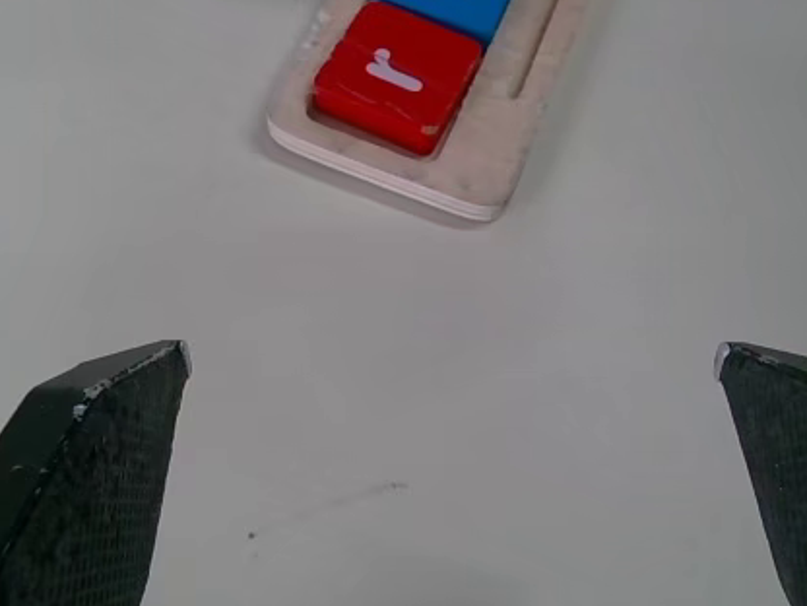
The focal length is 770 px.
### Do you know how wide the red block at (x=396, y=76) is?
About 3.0cm

